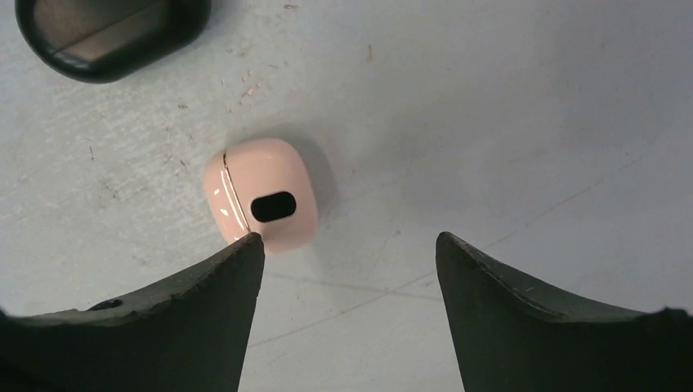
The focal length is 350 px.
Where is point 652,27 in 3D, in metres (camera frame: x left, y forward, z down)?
(-0.137, 0.158, -0.077)

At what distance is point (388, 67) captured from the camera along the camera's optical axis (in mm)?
154

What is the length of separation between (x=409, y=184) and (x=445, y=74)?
0.176 feet

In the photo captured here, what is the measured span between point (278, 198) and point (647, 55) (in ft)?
0.60

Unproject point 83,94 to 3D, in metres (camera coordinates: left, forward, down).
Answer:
(0.112, 0.147, -0.043)

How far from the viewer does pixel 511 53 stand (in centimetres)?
15.6

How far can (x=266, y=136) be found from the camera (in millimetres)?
161

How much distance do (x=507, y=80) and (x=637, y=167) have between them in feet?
0.30

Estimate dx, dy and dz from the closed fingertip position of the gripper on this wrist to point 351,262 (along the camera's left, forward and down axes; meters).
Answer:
(-0.002, 0.041, 0.018)

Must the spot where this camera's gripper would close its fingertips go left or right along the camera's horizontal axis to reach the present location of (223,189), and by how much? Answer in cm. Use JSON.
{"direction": "left", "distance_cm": 5.1}

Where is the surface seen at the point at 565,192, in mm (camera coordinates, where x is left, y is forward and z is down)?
(-115, 186, -2)

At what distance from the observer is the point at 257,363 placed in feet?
0.69

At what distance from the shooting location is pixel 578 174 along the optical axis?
18.3 centimetres

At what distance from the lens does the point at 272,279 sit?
0.19 metres

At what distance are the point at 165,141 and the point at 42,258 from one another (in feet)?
0.30

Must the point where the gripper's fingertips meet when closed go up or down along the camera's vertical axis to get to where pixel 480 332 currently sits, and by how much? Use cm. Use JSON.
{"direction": "down", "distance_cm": 2.0}

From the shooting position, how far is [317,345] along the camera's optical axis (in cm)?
21.0

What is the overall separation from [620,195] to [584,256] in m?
0.04

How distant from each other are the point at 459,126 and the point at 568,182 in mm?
70

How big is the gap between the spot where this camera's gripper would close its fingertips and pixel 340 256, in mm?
42

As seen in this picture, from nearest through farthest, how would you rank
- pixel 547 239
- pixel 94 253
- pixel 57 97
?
pixel 57 97
pixel 94 253
pixel 547 239

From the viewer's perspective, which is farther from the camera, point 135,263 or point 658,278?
point 658,278

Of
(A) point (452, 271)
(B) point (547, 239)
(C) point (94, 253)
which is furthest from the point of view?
(B) point (547, 239)

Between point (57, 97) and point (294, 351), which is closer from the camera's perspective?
point (57, 97)

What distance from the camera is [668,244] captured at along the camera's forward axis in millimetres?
206

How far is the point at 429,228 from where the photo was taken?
0.612 ft

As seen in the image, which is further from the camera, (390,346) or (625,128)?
(390,346)
